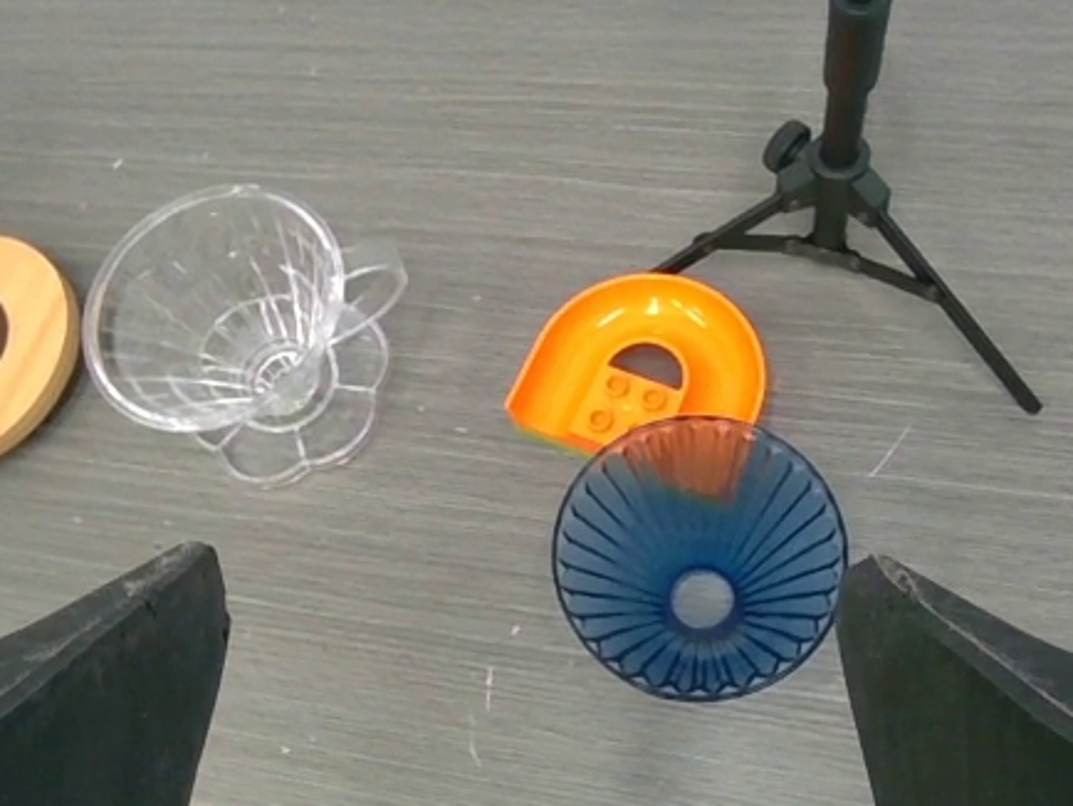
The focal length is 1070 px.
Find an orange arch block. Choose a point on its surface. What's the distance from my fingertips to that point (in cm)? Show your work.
Where the fingertips would meet: pixel (528, 576), depth ≈ 14.9 cm
Orange arch block: pixel (582, 401), depth ≈ 43.3 cm
Ahead = object depth - fingertip depth = 43.3 - 14.9 = 28.4 cm
Right of the fingertips ≈ 1.6 cm
Down from the fingertips ≈ -3.6 cm
Straight-line distance = √(ahead² + right² + down²) = √(28.4² + 1.6² + (-3.6)²) = 28.7 cm
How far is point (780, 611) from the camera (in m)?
0.372
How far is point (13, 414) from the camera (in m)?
0.475
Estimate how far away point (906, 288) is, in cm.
42.4
